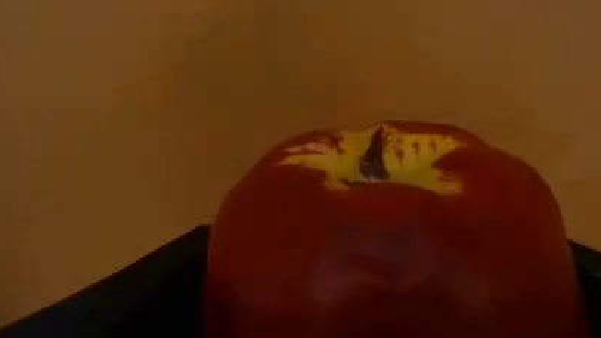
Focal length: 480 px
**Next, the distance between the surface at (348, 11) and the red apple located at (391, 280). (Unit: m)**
approx. 0.078 metres

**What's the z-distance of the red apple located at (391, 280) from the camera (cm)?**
approx. 6.6 centimetres

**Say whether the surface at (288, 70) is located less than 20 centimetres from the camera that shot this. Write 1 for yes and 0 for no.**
1

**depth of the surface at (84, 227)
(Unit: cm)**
approx. 15.0 centimetres

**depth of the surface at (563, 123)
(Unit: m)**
approx. 0.127 metres

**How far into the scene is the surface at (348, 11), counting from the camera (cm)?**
approx. 12.1 centimetres

